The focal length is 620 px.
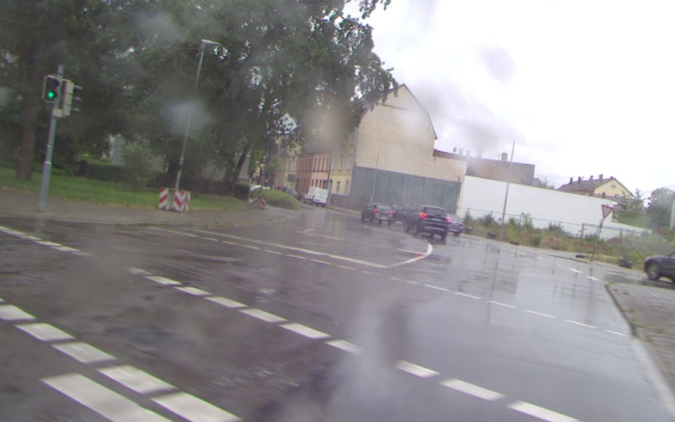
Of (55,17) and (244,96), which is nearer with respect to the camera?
(55,17)

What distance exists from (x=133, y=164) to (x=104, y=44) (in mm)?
8400

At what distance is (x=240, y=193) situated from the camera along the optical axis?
52254 millimetres

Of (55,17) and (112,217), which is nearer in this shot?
(112,217)

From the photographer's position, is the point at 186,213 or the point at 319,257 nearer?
the point at 319,257

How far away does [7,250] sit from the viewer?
9788 millimetres

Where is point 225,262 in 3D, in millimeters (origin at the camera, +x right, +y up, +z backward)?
(-1894, -849, -11173)

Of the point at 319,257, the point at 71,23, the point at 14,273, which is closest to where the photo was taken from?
the point at 14,273

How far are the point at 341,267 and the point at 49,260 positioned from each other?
17.3ft

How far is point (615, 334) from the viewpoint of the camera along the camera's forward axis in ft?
29.5

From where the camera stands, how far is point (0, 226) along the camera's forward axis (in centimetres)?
1264

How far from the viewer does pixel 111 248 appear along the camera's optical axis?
11475 millimetres

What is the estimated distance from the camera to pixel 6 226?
1273cm

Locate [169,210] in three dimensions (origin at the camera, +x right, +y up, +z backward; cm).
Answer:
(-586, 3, -2305)

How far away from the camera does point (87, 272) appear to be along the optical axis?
8.50 metres

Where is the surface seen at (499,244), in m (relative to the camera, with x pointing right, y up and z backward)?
(10.67, -2.12, -39.49)

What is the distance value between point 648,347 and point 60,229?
11305 millimetres

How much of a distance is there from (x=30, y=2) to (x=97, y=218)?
892cm

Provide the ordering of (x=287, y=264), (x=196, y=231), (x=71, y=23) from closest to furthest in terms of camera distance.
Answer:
(x=287, y=264) → (x=196, y=231) → (x=71, y=23)

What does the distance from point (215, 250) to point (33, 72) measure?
1646 cm

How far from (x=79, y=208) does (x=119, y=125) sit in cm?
685

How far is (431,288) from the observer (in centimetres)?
1078

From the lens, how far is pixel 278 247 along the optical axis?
14.9 meters
